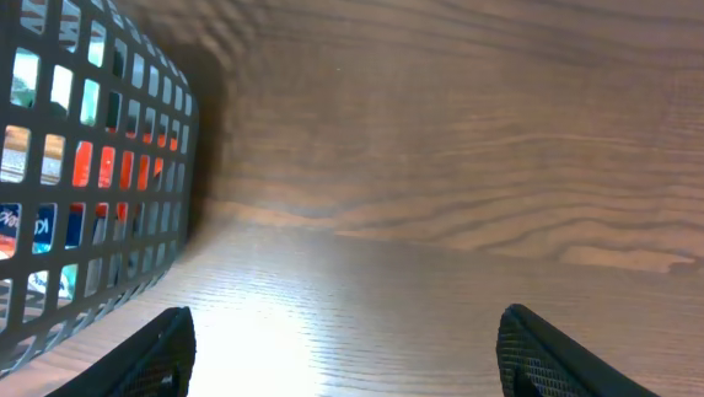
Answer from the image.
Operator: For this image, is the container located at column 84, row 186 less than 17in away from the camera?
Robot: Yep
Operator: Range to the surface at column 128, row 377 (inches)? Roughly is fine. Reply in plain English.
Robot: 3in.
Operator: If I'm looking through this camera, how far away is the surface at column 183, row 202 (inches)? Roughly is fine. Reply in plain English.
Robot: The depth is 15in.
Operator: Please give distance of the surface at column 183, row 202 from the surface at column 417, row 278. Use inches. Roughly is fine. Reply in plain English.
Robot: It's about 10in.
Operator: Distance from the surface at column 128, row 377 to the container located at column 84, row 186 (inches)? Roughly is fine. Reply in plain English.
Robot: ~8in
